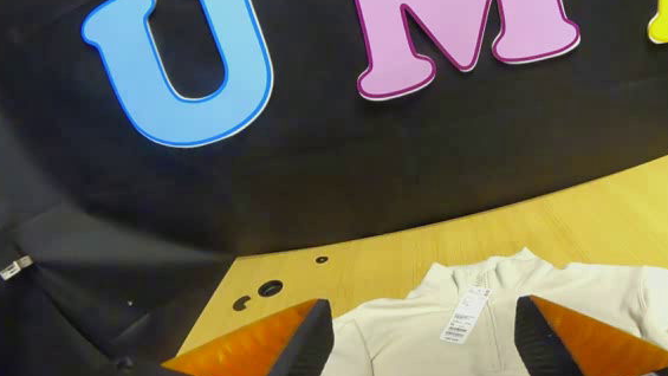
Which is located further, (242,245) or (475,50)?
(242,245)

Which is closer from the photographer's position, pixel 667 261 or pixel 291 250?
pixel 667 261

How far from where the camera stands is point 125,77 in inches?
21.61

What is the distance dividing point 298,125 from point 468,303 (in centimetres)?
40.1

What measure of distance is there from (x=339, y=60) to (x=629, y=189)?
0.588 m

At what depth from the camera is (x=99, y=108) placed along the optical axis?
23.25 inches

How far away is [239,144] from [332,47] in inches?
9.50

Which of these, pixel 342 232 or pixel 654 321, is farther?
pixel 342 232

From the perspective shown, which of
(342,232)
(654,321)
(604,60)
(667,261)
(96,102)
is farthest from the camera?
(342,232)

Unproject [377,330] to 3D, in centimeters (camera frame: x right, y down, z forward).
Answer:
(5.1, 23.1, 50.3)

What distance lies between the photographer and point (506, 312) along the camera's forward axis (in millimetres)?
455

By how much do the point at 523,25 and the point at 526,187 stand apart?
339 mm

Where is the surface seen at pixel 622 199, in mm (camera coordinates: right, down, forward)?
(511, 42, 539)

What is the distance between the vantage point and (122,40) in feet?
1.686

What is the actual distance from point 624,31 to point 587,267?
0.441m

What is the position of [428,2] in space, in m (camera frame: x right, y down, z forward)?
(0.122, -0.291, 0.455)

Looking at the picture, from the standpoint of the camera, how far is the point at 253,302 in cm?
69.1

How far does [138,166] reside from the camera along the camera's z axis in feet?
2.168

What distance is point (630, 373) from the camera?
0.068 meters

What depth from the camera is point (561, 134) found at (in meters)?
0.559

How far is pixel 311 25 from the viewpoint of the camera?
1.631ft

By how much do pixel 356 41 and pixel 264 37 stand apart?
138mm

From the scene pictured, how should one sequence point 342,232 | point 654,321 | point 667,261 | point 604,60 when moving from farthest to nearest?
point 342,232
point 604,60
point 667,261
point 654,321
